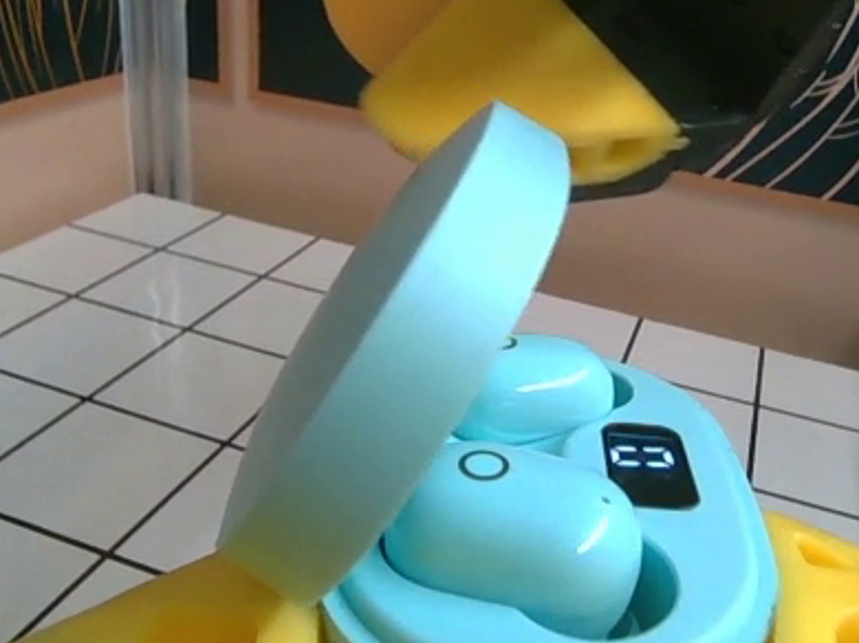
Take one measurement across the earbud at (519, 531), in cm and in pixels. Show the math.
Real size ≈ 1.2 cm
Edge pixels: (495, 603), (545, 457)
Size in pixels = √((545 - 495)² + (603 - 457)²) = 154 px
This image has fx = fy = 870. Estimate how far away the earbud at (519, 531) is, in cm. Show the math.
Depth = focal length · real size / size in pixels = 870 · 1.2 / 154 = 6.8 cm
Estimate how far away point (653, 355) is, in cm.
67.1
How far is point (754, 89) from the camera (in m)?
0.186
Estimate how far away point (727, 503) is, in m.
0.077
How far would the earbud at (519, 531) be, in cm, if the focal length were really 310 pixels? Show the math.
Depth = focal length · real size / size in pixels = 310 · 1.2 / 154 = 2.4 cm
